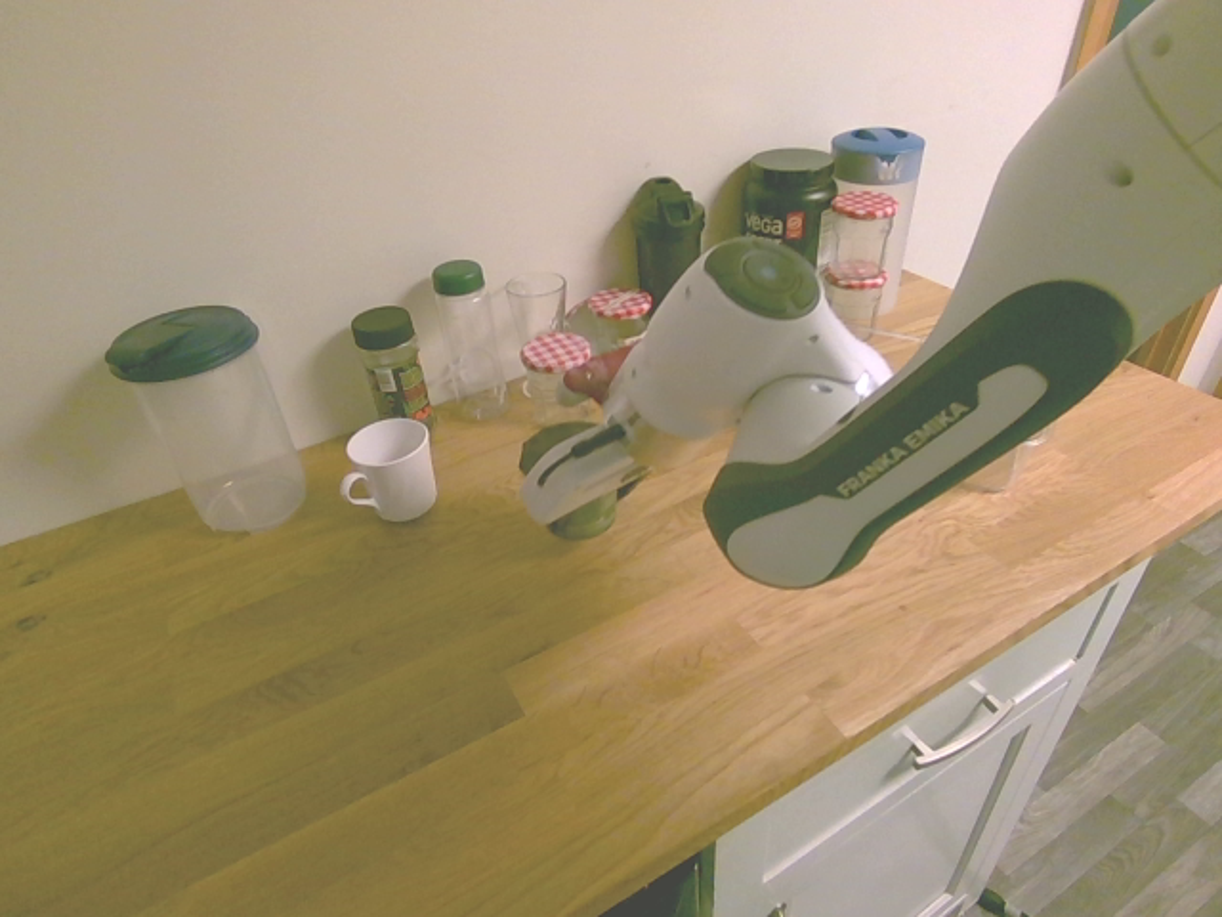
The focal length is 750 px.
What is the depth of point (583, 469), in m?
0.54
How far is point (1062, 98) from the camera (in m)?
0.32
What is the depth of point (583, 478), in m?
0.54
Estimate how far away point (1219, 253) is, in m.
0.29
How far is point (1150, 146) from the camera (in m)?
0.28
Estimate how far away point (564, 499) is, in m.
0.56
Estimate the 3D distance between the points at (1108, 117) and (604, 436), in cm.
34.1
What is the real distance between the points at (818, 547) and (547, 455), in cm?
21.7
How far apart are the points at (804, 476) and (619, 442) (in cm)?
19.5
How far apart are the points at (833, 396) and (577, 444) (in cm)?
17.8
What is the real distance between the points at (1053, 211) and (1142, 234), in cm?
3.3
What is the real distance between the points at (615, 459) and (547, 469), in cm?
5.2
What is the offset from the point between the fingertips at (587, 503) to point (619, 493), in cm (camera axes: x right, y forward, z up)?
3.2, 0.9, 0.9
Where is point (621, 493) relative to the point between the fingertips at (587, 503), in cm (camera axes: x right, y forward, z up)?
3.4, 0.6, 0.9
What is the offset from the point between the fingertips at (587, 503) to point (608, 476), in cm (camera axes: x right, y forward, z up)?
2.1, -14.1, 2.9
